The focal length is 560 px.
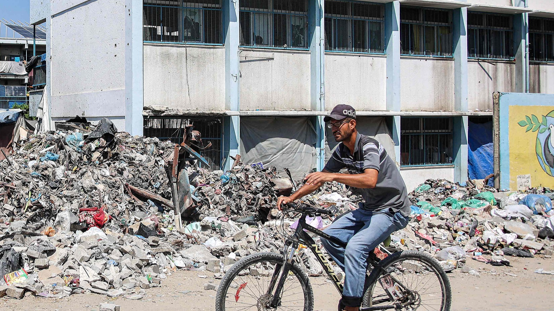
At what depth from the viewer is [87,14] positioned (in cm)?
1671

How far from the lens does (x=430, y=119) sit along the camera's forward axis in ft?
62.9

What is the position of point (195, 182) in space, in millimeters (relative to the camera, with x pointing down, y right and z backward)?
(597, -1789, -12279)

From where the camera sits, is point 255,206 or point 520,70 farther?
point 520,70

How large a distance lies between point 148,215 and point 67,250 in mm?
2782

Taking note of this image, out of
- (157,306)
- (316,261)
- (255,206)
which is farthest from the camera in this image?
(255,206)

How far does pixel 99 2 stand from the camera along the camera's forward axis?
52.3 feet

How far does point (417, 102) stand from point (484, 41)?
367 centimetres

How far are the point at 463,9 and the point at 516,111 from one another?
462 cm

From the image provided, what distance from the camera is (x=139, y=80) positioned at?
14297 millimetres

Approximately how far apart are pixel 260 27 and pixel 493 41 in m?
9.02

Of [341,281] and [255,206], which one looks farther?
[255,206]

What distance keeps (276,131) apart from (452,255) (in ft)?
26.3

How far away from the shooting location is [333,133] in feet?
15.6

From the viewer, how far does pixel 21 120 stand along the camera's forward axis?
2032 centimetres

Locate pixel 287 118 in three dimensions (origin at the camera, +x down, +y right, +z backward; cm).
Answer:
(-108, 30, -1637)

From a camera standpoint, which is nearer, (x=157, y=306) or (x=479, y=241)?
(x=157, y=306)

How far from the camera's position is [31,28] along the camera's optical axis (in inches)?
1082

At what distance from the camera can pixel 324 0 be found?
16.7 m

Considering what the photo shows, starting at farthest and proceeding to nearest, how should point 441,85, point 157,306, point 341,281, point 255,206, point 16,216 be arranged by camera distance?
point 441,85, point 255,206, point 16,216, point 157,306, point 341,281

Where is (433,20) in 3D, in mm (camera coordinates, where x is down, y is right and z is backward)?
(-4503, 5223, -18941)

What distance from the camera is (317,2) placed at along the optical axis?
53.4ft

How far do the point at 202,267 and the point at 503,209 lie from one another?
7553mm
